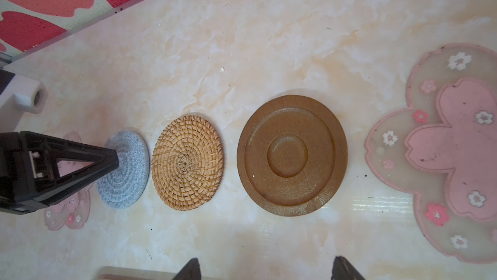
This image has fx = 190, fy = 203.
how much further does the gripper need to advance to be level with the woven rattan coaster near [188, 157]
5.8 in.
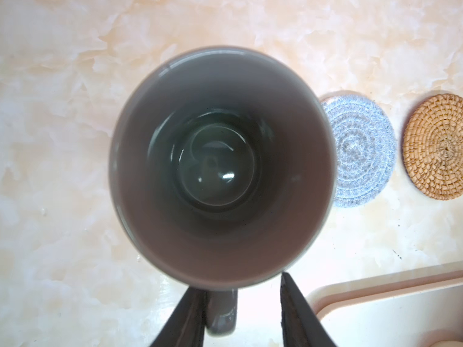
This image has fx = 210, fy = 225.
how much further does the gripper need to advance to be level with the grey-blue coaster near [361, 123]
5.4 in.
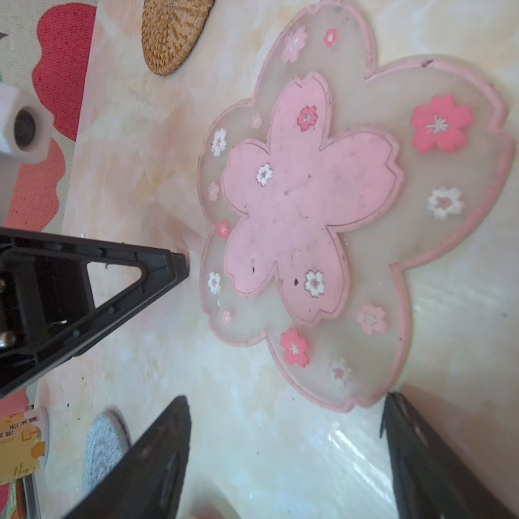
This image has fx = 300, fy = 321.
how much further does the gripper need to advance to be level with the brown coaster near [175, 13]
7.9 in.
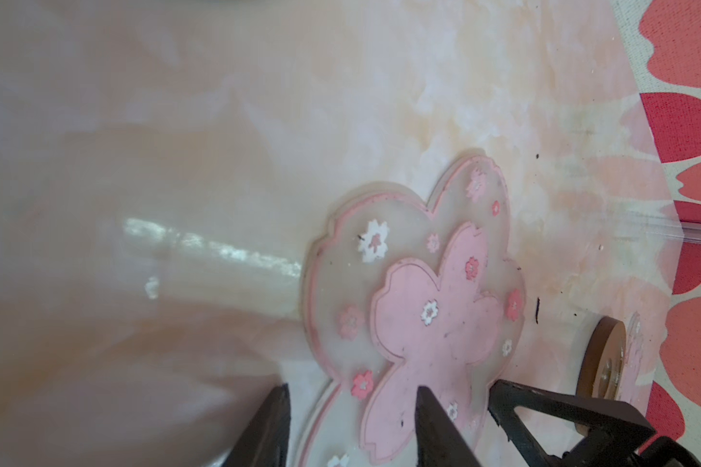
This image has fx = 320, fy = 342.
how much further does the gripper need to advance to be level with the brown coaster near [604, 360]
5.7 in.
